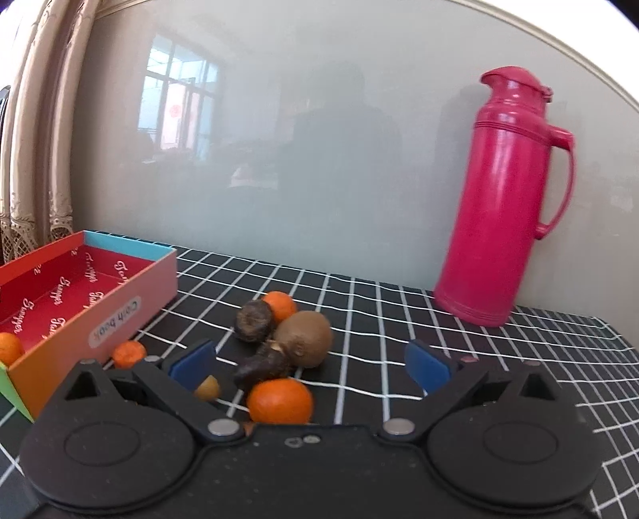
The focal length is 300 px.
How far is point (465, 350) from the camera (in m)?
0.308
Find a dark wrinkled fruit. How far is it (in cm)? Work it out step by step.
Location: (254, 319)
Edge pixels: (253, 300), (253, 342)
Apparent size = 342 - 300 = 42 px
Physical size ~ 3.9 cm
Distance = focal length * physical size / apparent size = 300 * 3.9 / 42 = 27.9 cm
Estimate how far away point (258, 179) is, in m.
0.465
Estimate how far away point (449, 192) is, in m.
0.430
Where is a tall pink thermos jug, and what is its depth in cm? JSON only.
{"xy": [498, 226], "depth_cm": 33.6}
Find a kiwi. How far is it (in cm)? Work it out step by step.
Location: (304, 335)
Edge pixels: (291, 316), (323, 360)
Apparent size = sqrt((323 - 291)**2 + (360 - 316)**2) = 54 px
Physical size ~ 4.6 cm
Distance = focal length * physical size / apparent size = 300 * 4.6 / 54 = 25.6 cm
